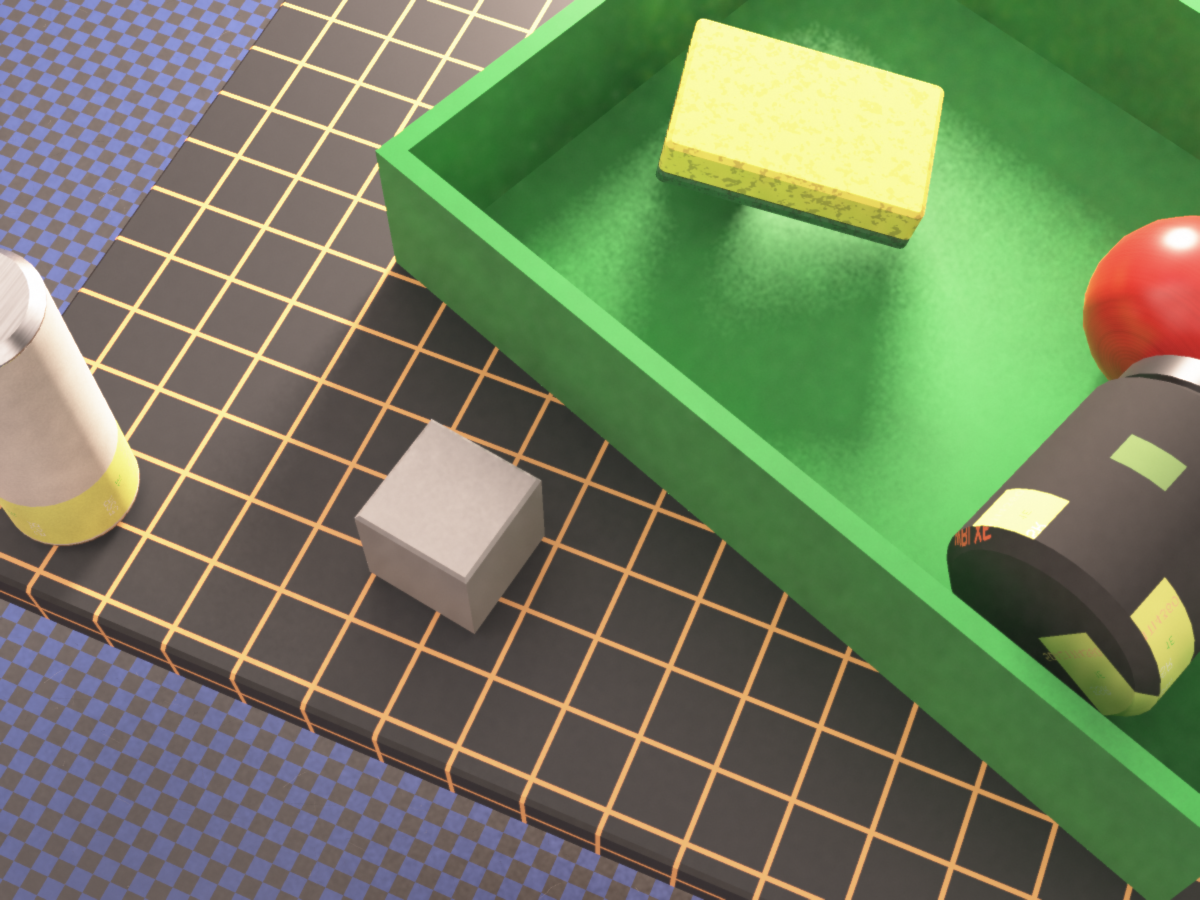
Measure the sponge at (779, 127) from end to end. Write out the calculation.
Real span ≈ 10.9 cm
Edge pixels: (675, 98), (930, 170)
Span in pixels = √((930 - 675)² + (170 - 98)²) = 265 px
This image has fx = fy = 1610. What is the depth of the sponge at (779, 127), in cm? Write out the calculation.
Distance = focal length × real span / span in pixels = 1610 × 10.9 / 265 = 66.2 cm
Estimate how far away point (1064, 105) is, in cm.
74.2
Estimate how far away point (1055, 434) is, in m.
0.587
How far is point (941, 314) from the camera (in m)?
0.686
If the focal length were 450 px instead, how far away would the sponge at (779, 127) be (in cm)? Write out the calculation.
Distance = focal length × real span / span in pixels = 450 × 10.9 / 265 = 18.5 cm
